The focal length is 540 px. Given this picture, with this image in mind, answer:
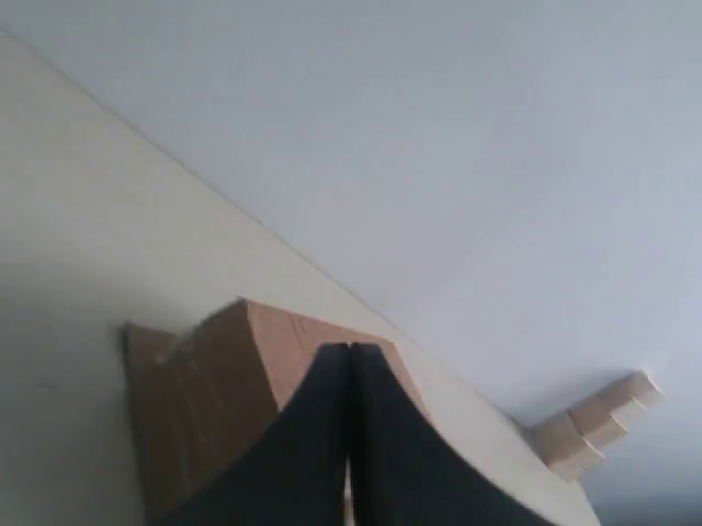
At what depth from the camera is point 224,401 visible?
30.4 cm

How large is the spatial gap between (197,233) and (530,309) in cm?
53.7

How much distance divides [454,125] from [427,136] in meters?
0.035

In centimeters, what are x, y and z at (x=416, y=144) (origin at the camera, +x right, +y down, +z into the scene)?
(8.3, -11.7, 67.1)

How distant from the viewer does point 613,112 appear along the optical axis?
673 millimetres

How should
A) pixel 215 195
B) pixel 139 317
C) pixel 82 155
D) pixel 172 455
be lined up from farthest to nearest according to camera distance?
pixel 215 195 → pixel 82 155 → pixel 139 317 → pixel 172 455

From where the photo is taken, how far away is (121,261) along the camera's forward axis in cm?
44.6

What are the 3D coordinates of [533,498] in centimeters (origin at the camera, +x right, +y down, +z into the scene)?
(27.4, 38.6, 81.1)

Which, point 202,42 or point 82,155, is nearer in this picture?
point 82,155

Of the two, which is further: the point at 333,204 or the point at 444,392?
the point at 444,392

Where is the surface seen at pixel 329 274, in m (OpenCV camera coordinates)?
(-0.028, 0.051, 0.768)

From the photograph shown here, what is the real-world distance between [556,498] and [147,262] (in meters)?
0.776

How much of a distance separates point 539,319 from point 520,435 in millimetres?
246

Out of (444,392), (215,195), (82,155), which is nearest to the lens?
(82,155)

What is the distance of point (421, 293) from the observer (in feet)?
2.655

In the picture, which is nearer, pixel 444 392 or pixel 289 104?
pixel 289 104

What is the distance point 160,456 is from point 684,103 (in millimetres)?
701

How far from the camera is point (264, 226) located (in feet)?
2.342

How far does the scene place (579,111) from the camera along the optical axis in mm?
668

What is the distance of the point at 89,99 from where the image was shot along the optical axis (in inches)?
23.57

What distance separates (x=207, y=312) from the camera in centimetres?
48.8

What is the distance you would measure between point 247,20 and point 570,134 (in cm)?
41.4

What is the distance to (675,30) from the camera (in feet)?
2.041
